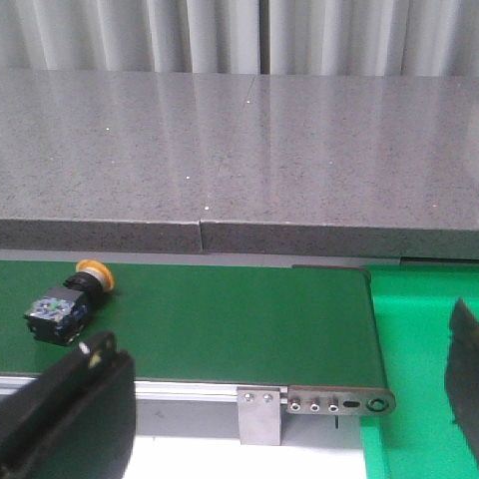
Query: Robot self-check: advance 20 cm in gripper direction; still short of the belt at (231, 319)? True or false?
Result: true
Query: what's the side-to-side gap from the fingers to the belt at (231, 319)
Give it in cm. Leave out the unit. Count left as positive.
Result: 4.5
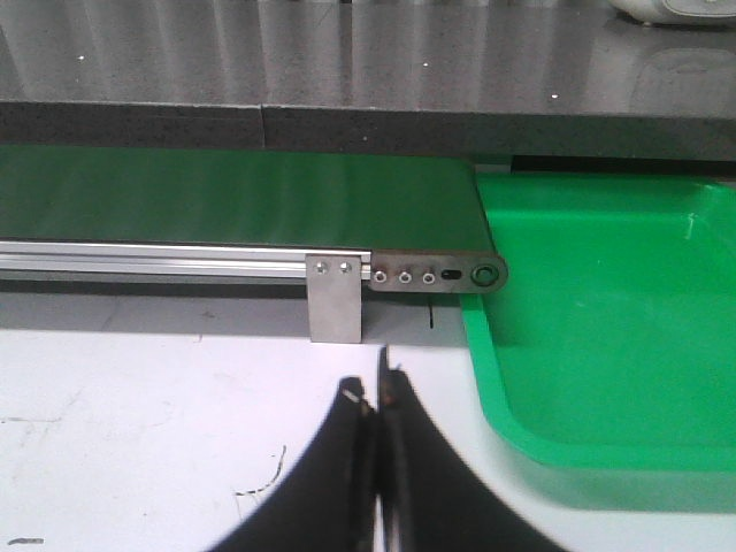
Query: Robot self-check: advance 54 cm in gripper direction; still short of the flat green conveyor belt at (231, 196)? True or false?
Result: false
Query: what's the side-to-side gap from the fingers to the bright green plastic tray at (610, 334)
Give it in cm. Leave out the unit. Positive means left.
Result: -15.9
